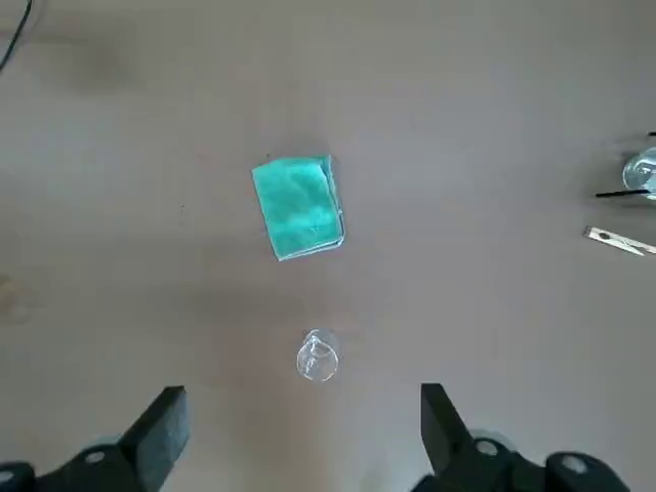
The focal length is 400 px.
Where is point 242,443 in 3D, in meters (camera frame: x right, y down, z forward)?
(-0.148, 0.333, 0.671)

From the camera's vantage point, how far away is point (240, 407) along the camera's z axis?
2.176 ft

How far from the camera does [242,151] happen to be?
1.994 feet

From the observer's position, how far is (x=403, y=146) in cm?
59.9

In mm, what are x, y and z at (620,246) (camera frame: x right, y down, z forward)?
(447, -2, 604)

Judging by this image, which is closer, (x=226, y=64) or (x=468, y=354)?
(x=226, y=64)

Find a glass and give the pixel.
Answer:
(317, 355)

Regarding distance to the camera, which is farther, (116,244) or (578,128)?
(116,244)

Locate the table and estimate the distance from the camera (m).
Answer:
(492,92), 0.584 m

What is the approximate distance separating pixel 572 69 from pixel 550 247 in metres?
0.264

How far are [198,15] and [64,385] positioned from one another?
2.097ft

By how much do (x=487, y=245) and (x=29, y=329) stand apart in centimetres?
76.1

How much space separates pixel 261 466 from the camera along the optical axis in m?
0.676

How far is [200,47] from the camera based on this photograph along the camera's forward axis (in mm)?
589

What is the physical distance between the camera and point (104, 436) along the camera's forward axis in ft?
2.226

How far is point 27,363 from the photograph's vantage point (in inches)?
26.22

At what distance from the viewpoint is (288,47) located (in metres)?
0.585

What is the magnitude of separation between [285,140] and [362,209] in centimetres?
15.7
